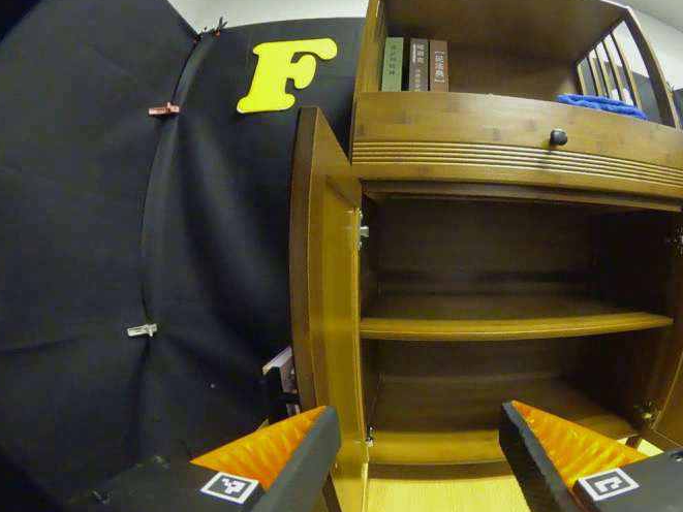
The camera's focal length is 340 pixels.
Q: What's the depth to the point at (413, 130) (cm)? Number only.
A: 42.6
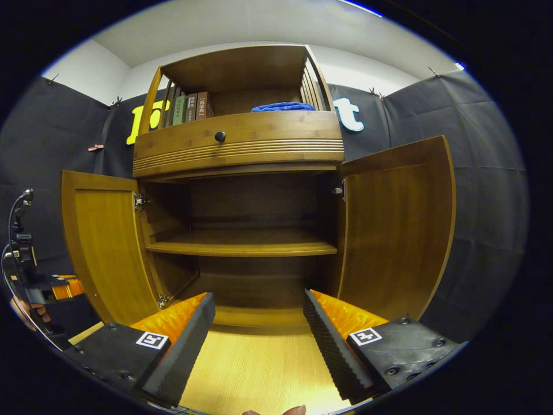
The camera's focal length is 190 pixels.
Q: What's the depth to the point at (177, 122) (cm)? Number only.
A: 21.5
